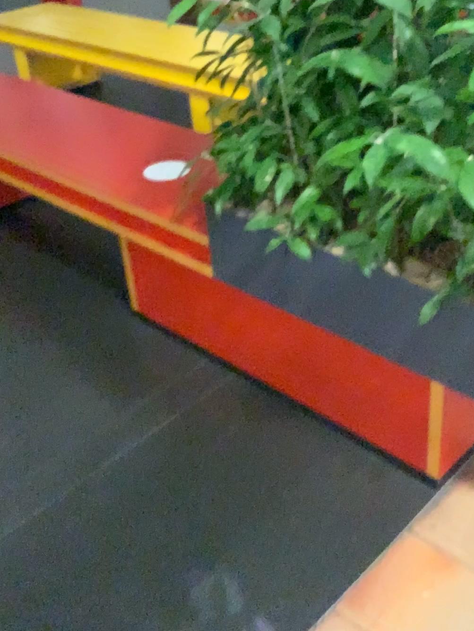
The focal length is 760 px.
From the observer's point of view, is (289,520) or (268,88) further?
(289,520)

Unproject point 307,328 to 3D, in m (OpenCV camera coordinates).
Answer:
(0.17, 0.03, 1.80)

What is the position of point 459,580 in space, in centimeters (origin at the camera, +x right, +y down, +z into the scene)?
(44, 53, 156)

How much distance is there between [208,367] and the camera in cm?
219

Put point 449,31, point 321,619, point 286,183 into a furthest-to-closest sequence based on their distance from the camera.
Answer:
point 286,183
point 321,619
point 449,31

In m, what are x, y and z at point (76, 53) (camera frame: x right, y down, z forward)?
(-0.81, -1.32, 3.78)

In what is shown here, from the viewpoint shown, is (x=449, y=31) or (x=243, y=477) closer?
(x=449, y=31)

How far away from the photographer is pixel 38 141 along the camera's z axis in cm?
261

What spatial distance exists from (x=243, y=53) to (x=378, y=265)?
60 cm

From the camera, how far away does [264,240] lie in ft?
5.72

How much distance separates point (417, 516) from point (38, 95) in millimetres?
2251

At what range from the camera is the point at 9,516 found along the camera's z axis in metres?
1.80

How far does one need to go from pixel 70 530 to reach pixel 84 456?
0.23 metres

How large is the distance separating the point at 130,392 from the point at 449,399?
35.6 inches

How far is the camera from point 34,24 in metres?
4.27

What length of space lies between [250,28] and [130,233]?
28.5 inches

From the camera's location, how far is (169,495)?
1810 mm

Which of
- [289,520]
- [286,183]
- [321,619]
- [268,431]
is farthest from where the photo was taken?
[268,431]

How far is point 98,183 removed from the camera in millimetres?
2282

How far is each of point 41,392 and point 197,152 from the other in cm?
84

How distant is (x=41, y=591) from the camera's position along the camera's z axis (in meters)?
1.63

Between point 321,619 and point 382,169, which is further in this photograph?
point 321,619

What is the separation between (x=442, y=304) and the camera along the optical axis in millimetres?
1429
